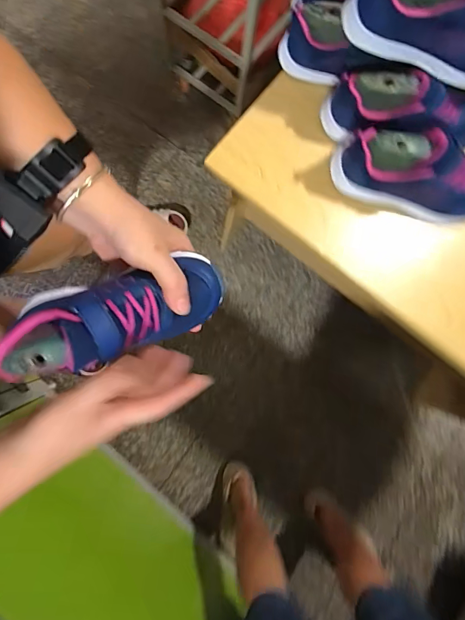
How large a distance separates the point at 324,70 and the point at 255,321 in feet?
2.811

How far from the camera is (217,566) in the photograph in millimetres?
1104

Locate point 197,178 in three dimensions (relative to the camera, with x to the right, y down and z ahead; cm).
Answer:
(-11.9, -46.2, 122.8)

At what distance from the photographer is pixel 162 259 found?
338 millimetres

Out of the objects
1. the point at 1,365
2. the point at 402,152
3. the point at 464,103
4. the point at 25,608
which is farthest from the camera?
the point at 25,608

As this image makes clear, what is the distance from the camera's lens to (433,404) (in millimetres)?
1148

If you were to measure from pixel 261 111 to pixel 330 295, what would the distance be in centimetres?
82.1

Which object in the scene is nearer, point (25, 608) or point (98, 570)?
point (25, 608)

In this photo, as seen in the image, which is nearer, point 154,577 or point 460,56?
point 460,56

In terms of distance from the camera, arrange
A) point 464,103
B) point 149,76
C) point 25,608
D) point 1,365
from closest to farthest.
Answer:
point 1,365
point 464,103
point 25,608
point 149,76

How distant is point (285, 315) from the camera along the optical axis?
1.245 meters

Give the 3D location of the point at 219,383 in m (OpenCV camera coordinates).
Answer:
(-0.043, 0.198, 1.255)

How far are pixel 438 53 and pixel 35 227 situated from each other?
1.456ft

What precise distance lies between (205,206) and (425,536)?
1.191 metres

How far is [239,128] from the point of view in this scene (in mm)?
470

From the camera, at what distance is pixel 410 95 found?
1.289 ft

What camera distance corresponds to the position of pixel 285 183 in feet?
1.539

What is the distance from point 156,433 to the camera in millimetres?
1241

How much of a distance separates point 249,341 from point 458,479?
716mm

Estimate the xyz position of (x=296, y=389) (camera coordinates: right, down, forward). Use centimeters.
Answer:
(19.1, 21.1, 124.7)

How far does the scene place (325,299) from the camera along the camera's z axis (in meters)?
1.228

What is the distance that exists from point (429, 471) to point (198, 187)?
1120 millimetres

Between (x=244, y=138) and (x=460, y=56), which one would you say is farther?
(x=244, y=138)
